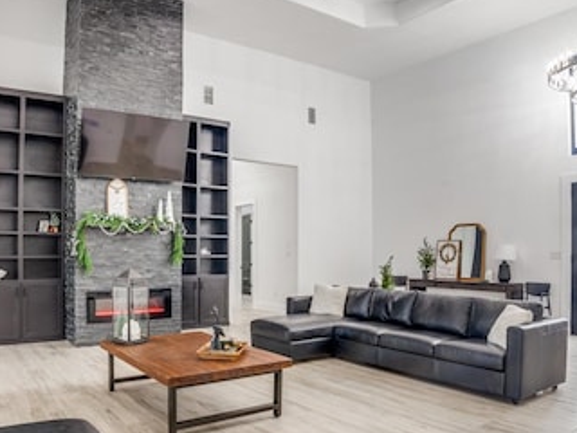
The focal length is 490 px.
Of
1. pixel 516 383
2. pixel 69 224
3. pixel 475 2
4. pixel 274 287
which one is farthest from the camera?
pixel 274 287

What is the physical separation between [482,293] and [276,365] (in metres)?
5.85

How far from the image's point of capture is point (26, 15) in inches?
250

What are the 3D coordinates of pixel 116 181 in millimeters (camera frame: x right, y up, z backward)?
(-2283, 449, -6282)

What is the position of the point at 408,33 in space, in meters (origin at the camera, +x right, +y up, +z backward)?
(1.81, 2.84, -8.38)

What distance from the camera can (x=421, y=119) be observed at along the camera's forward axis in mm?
9642

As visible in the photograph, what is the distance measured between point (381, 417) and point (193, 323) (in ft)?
14.0

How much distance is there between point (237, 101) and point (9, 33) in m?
3.53

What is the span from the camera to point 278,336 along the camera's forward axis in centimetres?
527

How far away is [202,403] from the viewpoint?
3.76 meters

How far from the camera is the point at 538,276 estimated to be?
7824 mm

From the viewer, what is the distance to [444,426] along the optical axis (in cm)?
353

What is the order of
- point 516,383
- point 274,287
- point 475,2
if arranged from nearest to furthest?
1. point 516,383
2. point 475,2
3. point 274,287

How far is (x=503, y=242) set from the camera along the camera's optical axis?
8280mm

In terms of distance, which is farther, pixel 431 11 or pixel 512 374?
pixel 431 11

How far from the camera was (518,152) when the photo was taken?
826 cm

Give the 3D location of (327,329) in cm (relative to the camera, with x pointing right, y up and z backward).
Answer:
(40, -126, -547)

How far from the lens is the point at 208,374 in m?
3.14

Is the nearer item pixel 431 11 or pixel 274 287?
pixel 431 11

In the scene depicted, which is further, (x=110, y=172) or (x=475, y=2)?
(x=475, y=2)

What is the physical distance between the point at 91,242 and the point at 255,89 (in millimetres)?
4126

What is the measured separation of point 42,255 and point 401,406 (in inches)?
189

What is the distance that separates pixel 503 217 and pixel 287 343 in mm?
4787
